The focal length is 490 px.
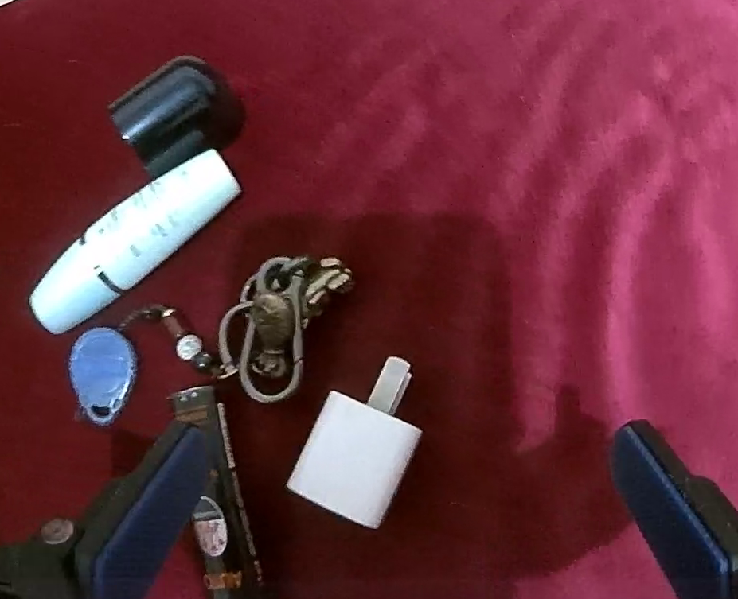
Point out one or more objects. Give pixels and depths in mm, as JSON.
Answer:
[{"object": "black cap", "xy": [173, 110], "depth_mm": 151}, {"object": "brass key clip", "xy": [276, 329], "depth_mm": 146}, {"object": "blue key fob", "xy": [105, 373], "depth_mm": 152}, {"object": "small white plug adapter", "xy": [356, 460], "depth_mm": 120}, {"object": "pale blue tube", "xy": [137, 238], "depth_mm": 150}]

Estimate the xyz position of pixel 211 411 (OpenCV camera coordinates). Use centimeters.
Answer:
(-4.9, 3.5, 14.4)

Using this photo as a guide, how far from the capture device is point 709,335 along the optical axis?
0.486ft

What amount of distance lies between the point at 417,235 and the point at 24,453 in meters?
0.171

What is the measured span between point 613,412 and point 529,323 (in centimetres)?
4.1

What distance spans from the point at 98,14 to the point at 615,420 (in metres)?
0.329

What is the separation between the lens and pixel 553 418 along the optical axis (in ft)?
0.471

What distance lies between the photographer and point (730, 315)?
0.150m

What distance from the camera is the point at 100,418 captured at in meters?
0.150

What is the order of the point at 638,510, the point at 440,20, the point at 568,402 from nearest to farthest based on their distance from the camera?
the point at 638,510
the point at 568,402
the point at 440,20

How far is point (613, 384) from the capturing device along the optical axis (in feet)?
0.477

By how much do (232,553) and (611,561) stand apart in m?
0.118

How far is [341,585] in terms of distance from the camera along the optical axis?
131 mm

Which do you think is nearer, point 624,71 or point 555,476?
point 555,476

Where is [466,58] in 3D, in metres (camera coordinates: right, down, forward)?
(0.040, -0.102, 0.187)

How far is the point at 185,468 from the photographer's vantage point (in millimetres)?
99

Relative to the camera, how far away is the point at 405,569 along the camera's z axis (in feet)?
0.433

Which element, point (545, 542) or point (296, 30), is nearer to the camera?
point (545, 542)
